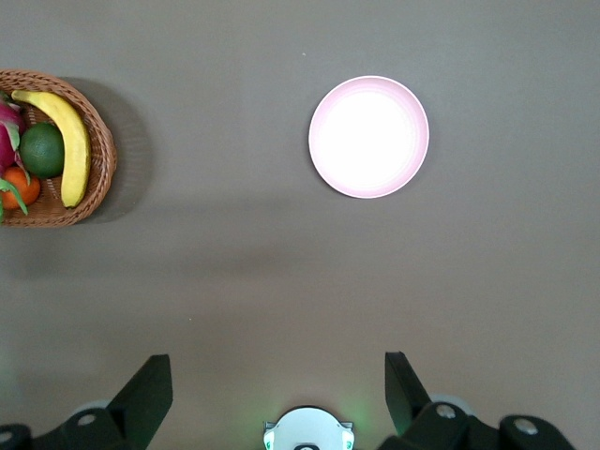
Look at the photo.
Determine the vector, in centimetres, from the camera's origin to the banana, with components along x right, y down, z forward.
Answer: (-37.8, -18.3, 55.5)
